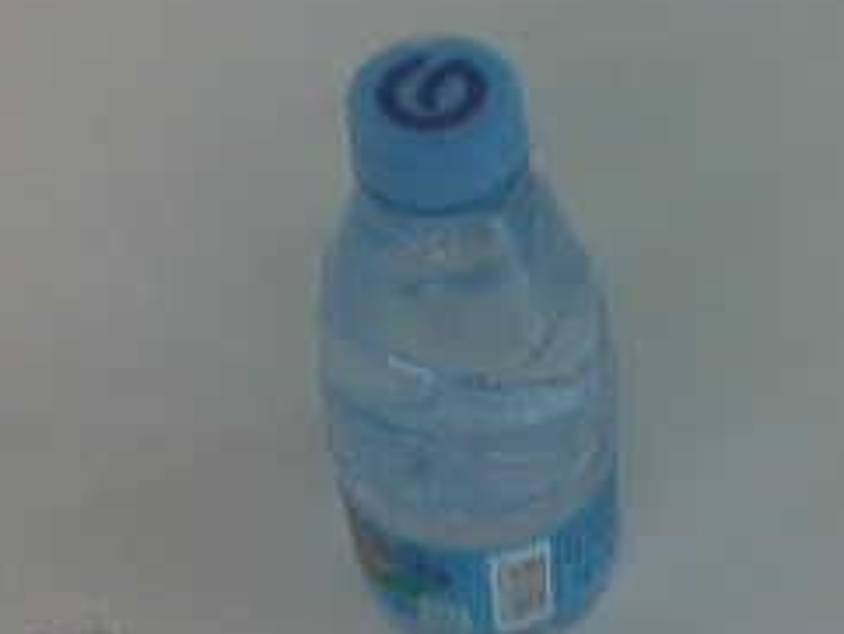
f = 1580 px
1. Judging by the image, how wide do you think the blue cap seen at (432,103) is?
about 1.2 in
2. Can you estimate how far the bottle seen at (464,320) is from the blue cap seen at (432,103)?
about 1.6 in
